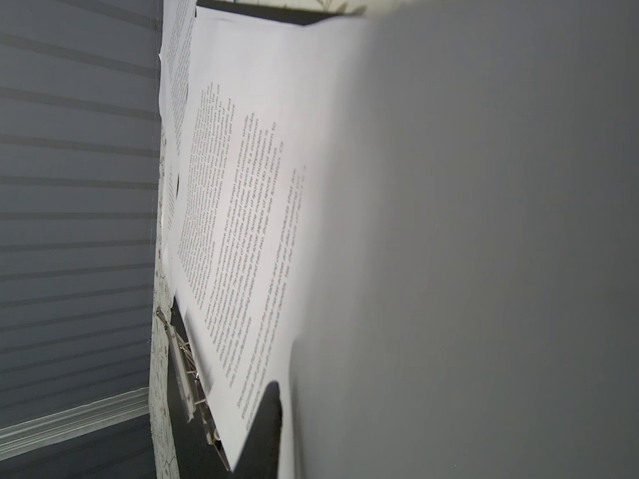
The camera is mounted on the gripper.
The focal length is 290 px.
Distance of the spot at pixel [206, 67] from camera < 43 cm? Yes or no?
Yes
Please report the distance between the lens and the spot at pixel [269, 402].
8.2 cm
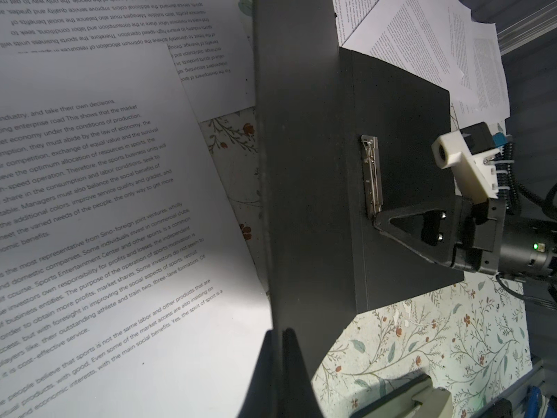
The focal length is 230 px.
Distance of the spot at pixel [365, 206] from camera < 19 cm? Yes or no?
No
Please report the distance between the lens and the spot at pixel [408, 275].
31.7 cm
